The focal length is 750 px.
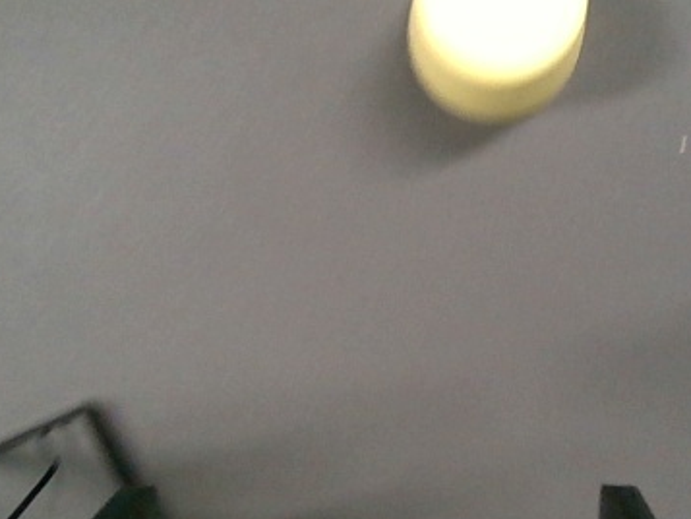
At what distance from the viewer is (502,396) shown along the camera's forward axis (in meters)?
0.344

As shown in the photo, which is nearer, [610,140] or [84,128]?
[610,140]

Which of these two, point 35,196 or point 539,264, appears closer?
point 539,264

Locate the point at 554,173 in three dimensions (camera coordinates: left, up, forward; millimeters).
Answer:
(-93, 38, 326)

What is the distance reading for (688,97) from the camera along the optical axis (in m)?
0.314

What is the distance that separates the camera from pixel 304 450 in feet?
1.178

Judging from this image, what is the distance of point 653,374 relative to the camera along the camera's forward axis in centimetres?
33.3

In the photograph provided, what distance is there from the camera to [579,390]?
0.339 metres

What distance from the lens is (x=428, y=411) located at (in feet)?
1.145

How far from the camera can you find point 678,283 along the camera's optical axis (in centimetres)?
32.6

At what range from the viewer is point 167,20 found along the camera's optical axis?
13.28 inches

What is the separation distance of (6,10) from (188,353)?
0.174 meters

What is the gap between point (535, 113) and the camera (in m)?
0.323

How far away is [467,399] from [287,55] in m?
0.176

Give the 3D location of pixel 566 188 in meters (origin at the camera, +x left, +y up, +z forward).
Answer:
(-0.098, 0.032, 0.326)

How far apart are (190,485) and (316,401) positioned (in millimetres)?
75

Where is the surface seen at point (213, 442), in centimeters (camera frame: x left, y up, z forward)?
(6.2, -8.7, 36.4)

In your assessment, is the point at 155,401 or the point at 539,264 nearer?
the point at 539,264

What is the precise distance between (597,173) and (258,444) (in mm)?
201

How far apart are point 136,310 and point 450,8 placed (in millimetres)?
204

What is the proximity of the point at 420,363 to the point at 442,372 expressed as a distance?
0.43 inches
